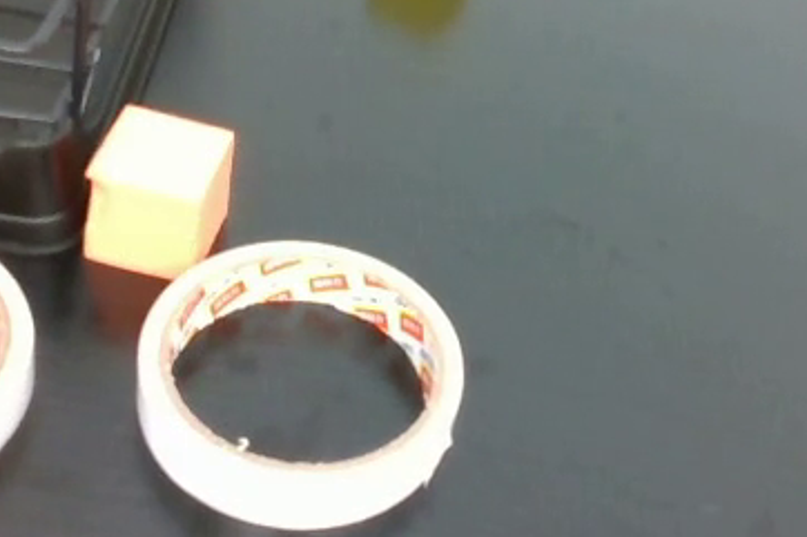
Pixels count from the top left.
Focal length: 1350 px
Where would the tape roll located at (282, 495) land, top or bottom, once the image is given a quarter-turn clockwise?
top
To slip past the tape roll without contact, should the gripper travel along the left or right part of the frame?
right
